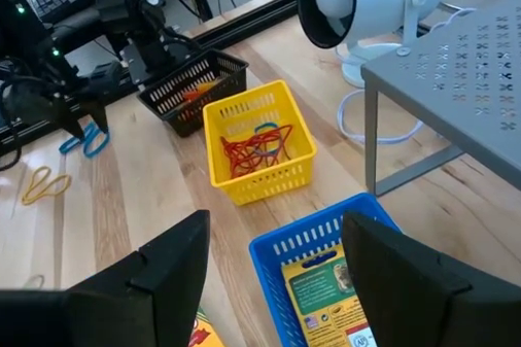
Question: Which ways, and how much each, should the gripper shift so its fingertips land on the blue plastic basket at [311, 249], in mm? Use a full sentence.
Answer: My fingers reach the blue plastic basket at [311, 249] once I move 50mm right, 121mm down and 159mm forward.

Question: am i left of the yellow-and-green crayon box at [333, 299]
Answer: Yes.

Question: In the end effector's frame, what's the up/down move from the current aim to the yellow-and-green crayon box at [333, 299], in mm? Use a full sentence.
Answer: In the tool frame, the up-or-down offset from the tool line to the yellow-and-green crayon box at [333, 299] is 138mm down.

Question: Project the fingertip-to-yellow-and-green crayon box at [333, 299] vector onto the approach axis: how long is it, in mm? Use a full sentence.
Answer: The gripper's remaining advance to be level with the yellow-and-green crayon box at [333, 299] is 117mm.

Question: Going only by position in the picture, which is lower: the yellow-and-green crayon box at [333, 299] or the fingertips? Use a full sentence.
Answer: The yellow-and-green crayon box at [333, 299] is lower in the picture.

